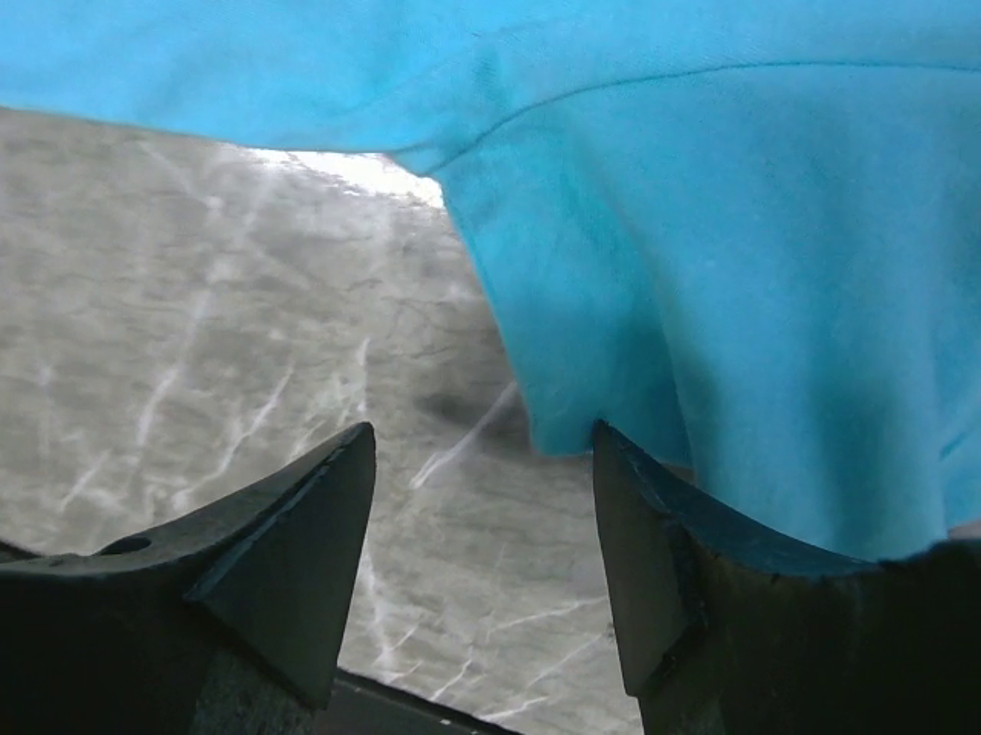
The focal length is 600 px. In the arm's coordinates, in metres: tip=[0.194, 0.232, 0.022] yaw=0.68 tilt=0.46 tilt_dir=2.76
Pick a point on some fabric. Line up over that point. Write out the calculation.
Fabric: pixel (713, 199)
Going straight down, the gripper lands at: (495, 409)
Offset right in the image ≈ 0.047 m
Offset up in the image ≈ 0.058 m
Image right, in the arm's axes = (cos(yaw), sin(yaw)) = (cos(0.68), sin(0.68)) = (0.778, 0.629)
Image up, in the arm's axes = (-sin(yaw), cos(yaw)) = (-0.629, 0.778)
Move = offset right * image right + offset up * image up = 0.047 * (0.778, 0.629) + 0.058 * (-0.629, 0.778) = (0.000, 0.075) m
Target = tip + move = (0.194, 0.232) + (0.000, 0.075) = (0.194, 0.307) m
Length of the move = sqrt(0.000^2 + 0.075^2) = 0.075 m
Lined up already (within 0.02 m)? 0.075 >= 0.02, so no
